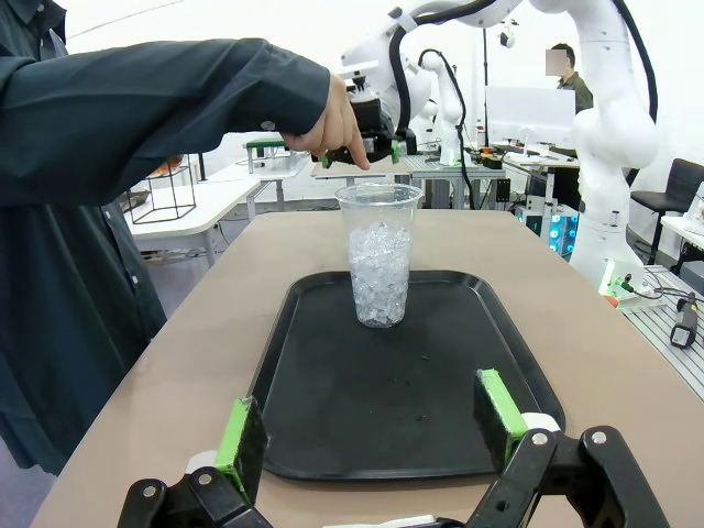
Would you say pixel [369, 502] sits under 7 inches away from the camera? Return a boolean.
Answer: false
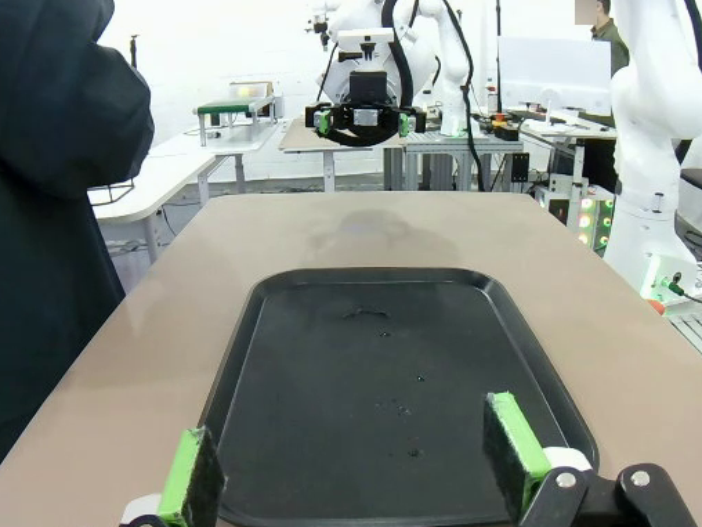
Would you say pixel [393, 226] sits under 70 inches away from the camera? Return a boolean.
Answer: true
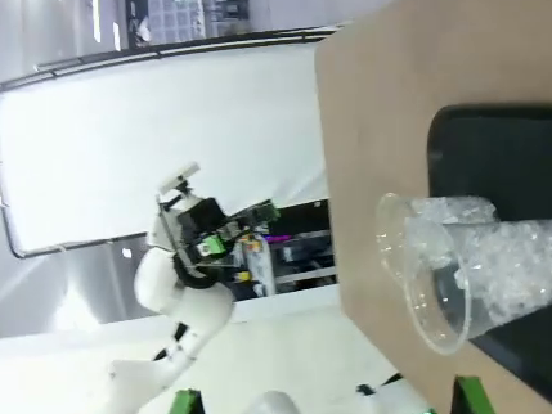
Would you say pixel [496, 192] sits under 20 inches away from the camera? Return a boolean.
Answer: true
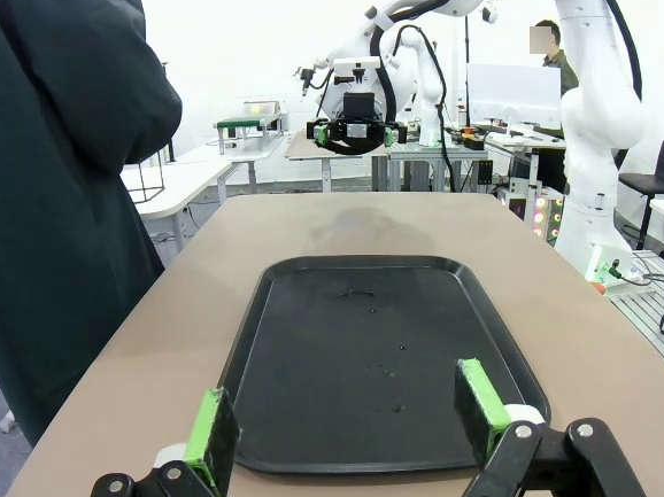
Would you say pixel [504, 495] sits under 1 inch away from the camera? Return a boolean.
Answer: false
